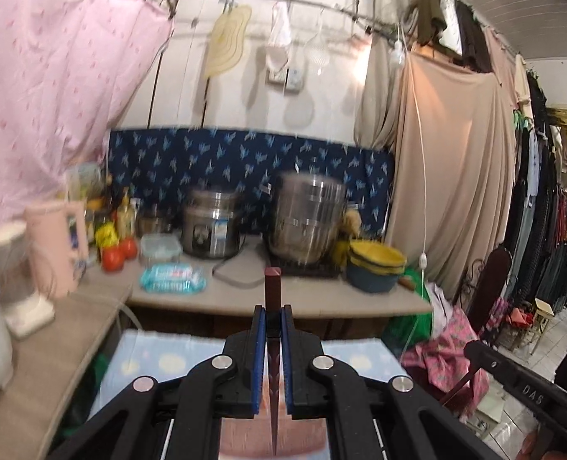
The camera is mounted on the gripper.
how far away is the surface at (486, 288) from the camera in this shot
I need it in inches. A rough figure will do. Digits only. 41
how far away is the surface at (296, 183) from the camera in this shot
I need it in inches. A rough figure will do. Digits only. 35
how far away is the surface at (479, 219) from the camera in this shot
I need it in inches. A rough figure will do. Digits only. 43
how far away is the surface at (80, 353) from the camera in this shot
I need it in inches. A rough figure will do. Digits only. 14
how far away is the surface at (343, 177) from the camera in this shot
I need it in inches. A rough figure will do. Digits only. 49
